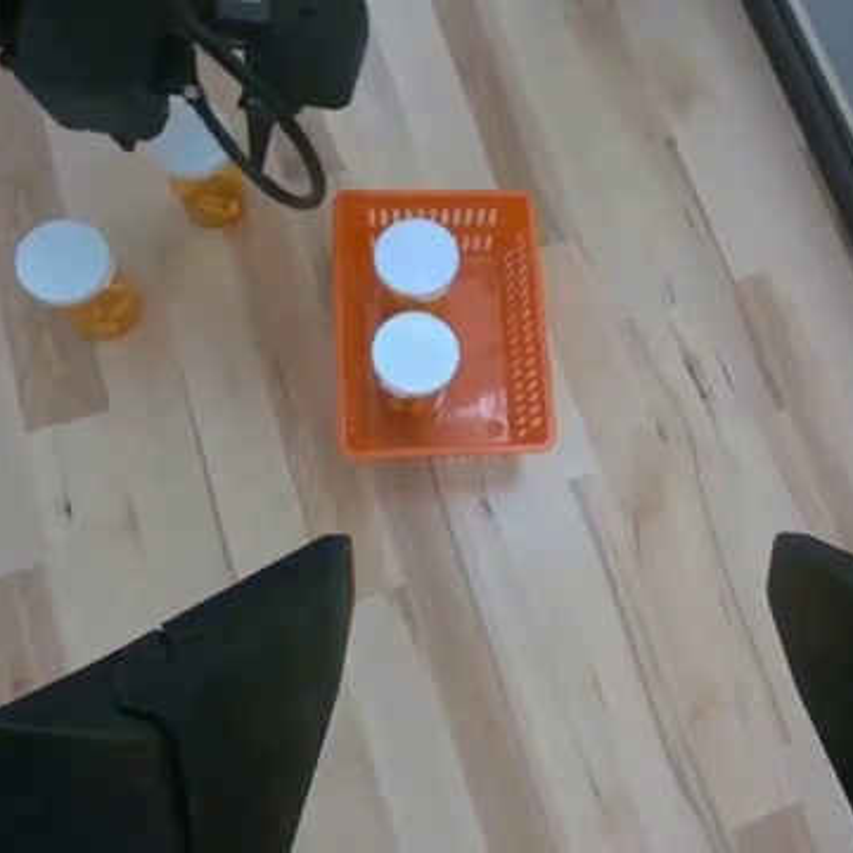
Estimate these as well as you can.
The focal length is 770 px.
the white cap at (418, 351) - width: 44 mm.
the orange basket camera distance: 462 mm.
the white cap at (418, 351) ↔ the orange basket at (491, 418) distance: 82 mm.
